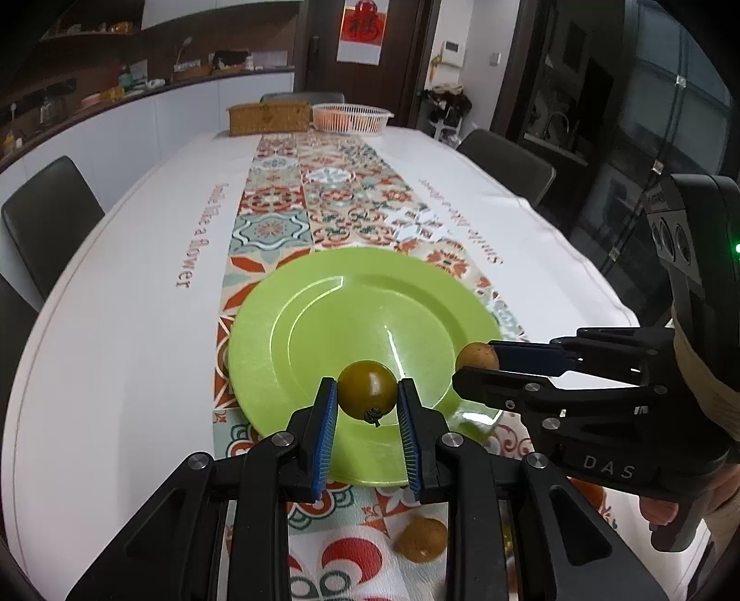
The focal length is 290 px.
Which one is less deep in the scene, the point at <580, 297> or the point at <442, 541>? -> the point at <442, 541>
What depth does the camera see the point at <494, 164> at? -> 65.0 centimetres
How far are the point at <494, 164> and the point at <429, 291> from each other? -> 62.1 centimetres
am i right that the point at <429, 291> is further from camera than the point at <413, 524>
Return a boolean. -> true
